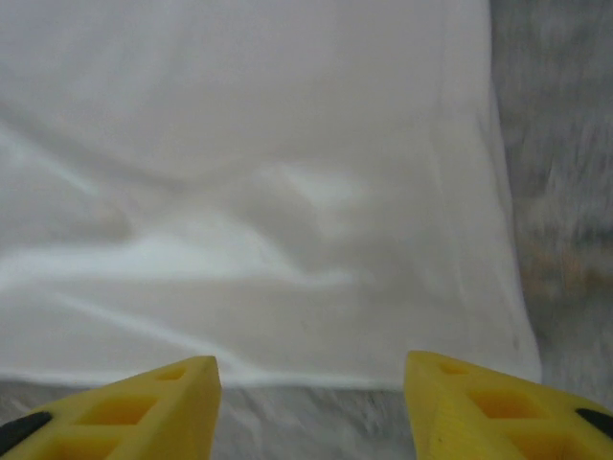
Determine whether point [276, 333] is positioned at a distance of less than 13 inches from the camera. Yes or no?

Yes.

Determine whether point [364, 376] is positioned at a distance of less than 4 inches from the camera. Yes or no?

No.

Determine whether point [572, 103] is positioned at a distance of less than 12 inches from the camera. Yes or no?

Yes.

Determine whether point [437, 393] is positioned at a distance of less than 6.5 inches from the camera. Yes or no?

Yes.

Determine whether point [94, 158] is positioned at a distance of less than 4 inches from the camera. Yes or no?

No.

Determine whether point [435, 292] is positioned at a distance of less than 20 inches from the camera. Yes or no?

Yes.

